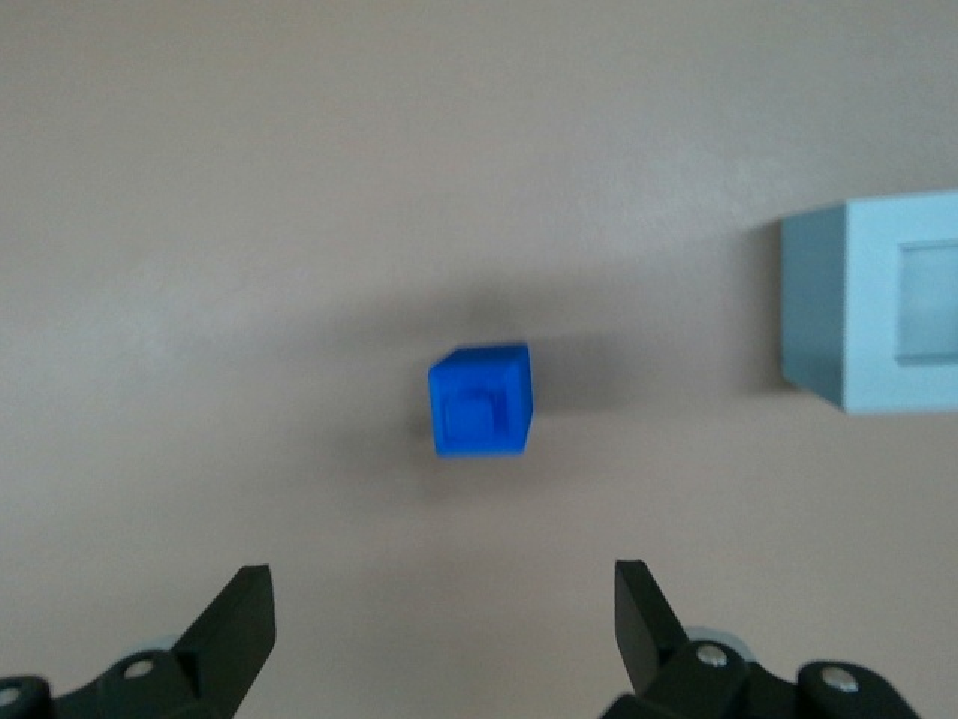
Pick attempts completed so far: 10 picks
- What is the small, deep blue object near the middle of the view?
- A small cube-shaped block
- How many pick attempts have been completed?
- 10 picks
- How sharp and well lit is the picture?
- The lighting is soft and a bit dim, and the image is slightly soft but clear enough to make out the objects.
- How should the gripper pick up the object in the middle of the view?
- Centre the open fingers over it, line them up with two opposite flat sides, and close gently.
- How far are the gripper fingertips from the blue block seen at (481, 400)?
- 5.0 inches.
